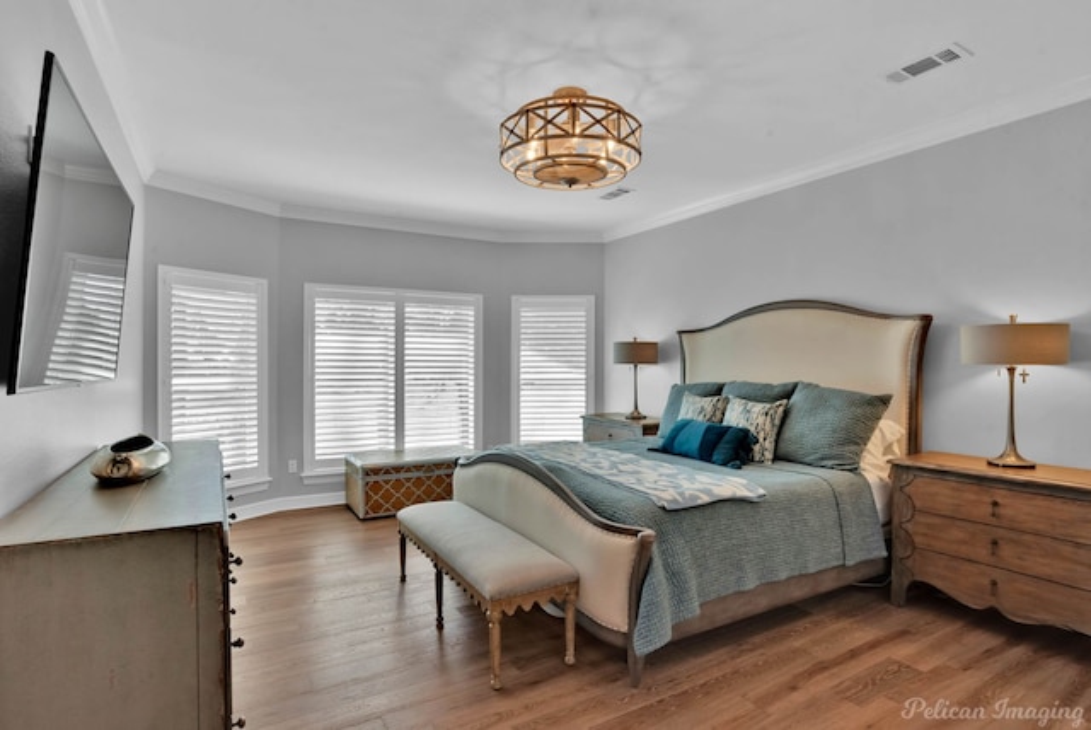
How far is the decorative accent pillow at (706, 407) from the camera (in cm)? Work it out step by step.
Opposite edges: (680, 404), (726, 409)
True size ≈ 32.8 cm
Apparent size = sqrt((726 - 680)^2 + (409 - 404)^2) = 46 px
Focal length ≈ 580 px
Distance = focal length * true size / apparent size = 580 * 32.8 / 46 = 413.6 cm
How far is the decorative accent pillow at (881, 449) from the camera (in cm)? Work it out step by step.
Opposite edges: (897, 423), (868, 477)
True size ≈ 37.6 cm
Apparent size = sqrt((897 - 868)^2 + (477 - 423)^2) = 61 px
Distance = focal length * true size / apparent size = 580 * 37.6 / 61 = 357.5 cm
